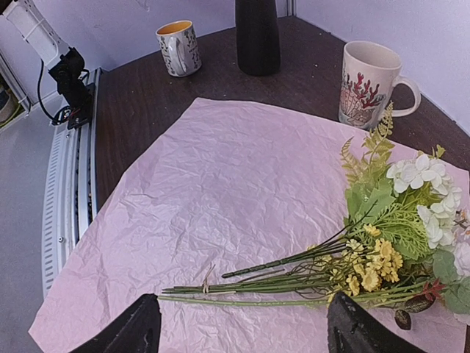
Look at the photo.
Along the approach direction, how far is the pink paper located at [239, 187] past the fingertips?
I'd say 25.0 centimetres.
lateral delta fingertips to the pink paper
0.2 centimetres left, roughly.
